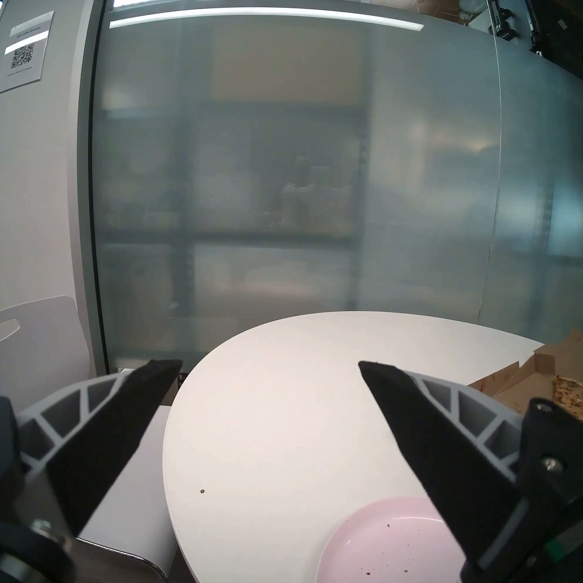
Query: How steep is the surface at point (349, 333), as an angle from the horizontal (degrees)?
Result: 0
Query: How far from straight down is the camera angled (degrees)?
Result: 76
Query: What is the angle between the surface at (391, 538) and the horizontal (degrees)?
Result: 2
